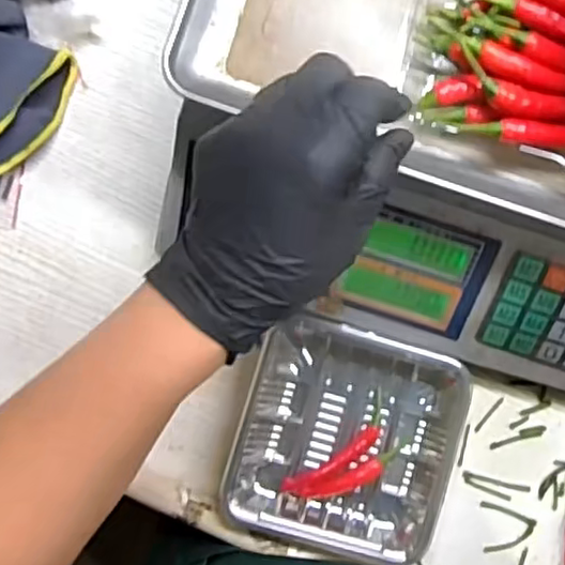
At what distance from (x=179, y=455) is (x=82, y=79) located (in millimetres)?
259

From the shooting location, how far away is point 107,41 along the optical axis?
1.640ft

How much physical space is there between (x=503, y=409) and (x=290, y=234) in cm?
25.6

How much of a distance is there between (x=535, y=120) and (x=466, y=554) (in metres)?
0.292

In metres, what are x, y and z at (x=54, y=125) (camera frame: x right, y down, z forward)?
(-0.146, -0.103, 0.491)

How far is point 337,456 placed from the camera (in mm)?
439

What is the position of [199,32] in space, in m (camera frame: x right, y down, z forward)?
(-0.039, -0.125, 0.364)

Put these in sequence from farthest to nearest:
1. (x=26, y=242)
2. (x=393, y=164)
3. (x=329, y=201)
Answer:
(x=26, y=242) > (x=393, y=164) > (x=329, y=201)

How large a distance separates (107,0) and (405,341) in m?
0.308

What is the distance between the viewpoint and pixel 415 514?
432 mm

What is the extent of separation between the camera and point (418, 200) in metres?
0.386

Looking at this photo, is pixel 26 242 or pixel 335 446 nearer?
pixel 335 446

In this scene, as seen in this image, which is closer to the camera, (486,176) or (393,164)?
(393,164)

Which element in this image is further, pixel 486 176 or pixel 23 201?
pixel 23 201

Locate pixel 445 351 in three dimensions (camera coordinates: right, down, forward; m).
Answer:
(0.106, 0.044, 0.430)

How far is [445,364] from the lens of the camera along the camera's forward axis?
0.431 metres

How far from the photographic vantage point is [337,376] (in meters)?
0.449

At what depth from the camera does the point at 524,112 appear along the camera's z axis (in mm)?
327

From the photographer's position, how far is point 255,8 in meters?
0.368

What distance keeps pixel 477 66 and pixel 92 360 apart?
0.221 m

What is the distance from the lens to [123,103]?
491 mm

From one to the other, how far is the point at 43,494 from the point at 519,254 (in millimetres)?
269

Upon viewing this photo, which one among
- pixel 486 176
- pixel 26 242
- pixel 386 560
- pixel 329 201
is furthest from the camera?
pixel 26 242
